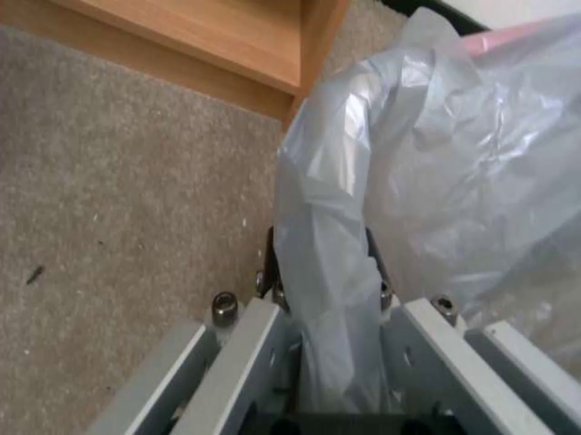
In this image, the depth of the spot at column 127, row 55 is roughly 37.4 cm.
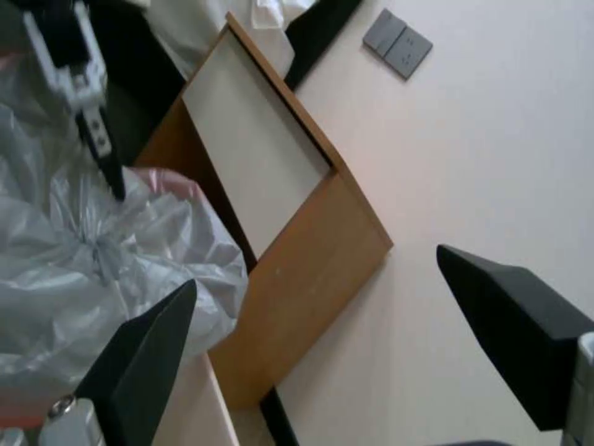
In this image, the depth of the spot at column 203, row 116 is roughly 57.9 cm.
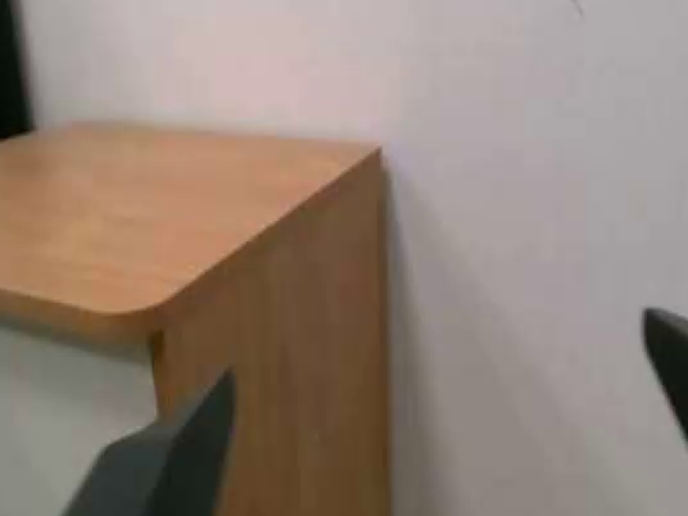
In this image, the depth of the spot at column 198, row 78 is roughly 70.3 cm.
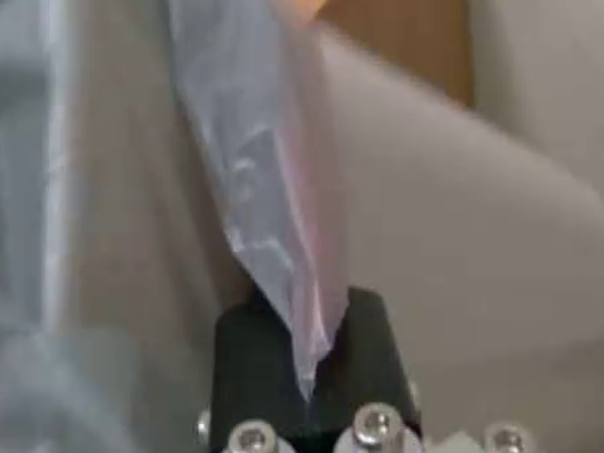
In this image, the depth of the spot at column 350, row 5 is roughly 44.0 cm.
